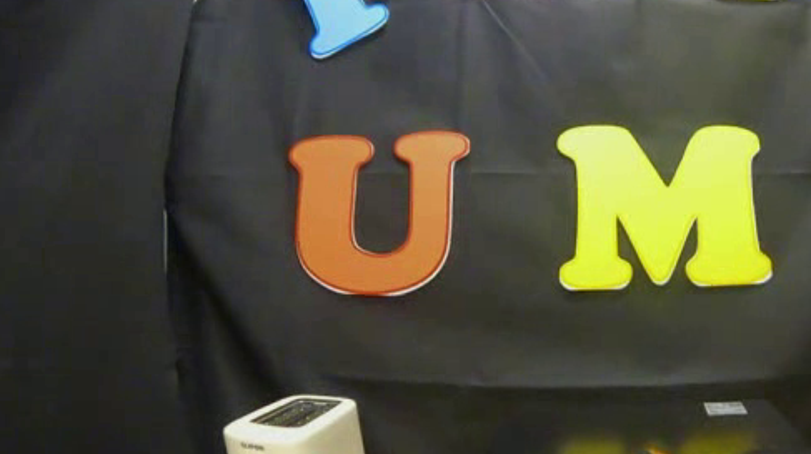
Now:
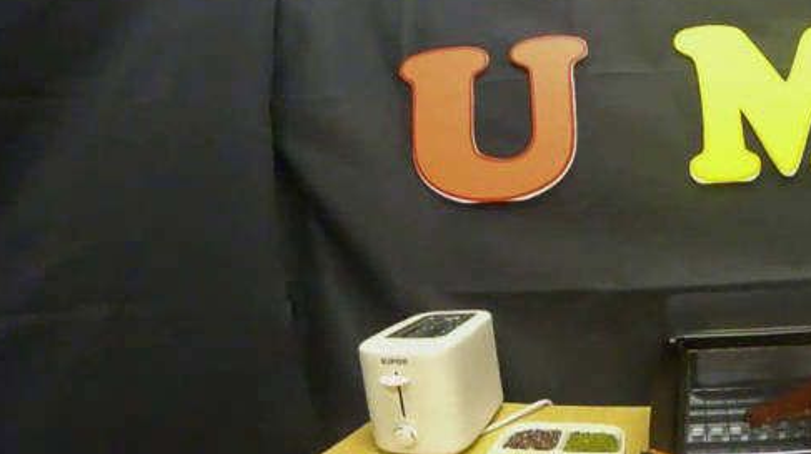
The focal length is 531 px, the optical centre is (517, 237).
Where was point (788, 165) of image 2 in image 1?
[660, 274]
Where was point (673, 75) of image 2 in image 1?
[553, 177]
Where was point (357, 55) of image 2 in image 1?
[252, 133]
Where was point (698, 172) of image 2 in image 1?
[567, 278]
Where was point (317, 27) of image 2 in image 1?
[217, 103]
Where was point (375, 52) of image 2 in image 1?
[269, 132]
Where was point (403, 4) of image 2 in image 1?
[301, 83]
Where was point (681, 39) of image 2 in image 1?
[566, 139]
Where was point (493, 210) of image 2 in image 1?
[367, 302]
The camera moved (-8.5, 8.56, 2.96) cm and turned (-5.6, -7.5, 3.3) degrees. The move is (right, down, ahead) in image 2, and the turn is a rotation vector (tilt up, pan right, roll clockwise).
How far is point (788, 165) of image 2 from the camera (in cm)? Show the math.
Match in image 1: (660, 274)
Lens distortion: too large to triangulate
Estimated depth ≈ 70.0 cm
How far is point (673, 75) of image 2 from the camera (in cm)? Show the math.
Match in image 1: (553, 177)
Lens distortion: too large to triangulate
Estimated depth ≈ 73.5 cm
